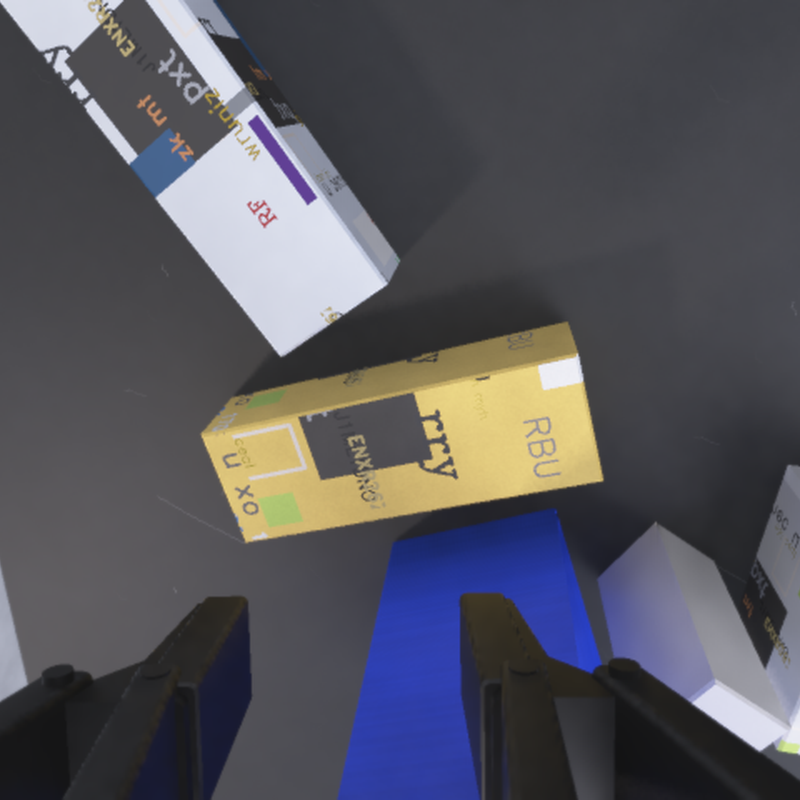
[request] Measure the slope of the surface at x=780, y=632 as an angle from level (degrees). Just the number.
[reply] 90
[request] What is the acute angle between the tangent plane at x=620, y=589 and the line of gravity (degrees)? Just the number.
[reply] 0
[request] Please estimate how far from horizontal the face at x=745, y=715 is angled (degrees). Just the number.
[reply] 1
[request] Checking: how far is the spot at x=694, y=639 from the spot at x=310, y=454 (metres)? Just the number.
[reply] 0.111
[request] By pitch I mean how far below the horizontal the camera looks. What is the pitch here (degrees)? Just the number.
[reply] 66
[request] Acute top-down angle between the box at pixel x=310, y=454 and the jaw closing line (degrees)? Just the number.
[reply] 15
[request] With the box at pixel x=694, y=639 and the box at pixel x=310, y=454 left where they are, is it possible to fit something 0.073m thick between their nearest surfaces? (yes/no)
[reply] No.
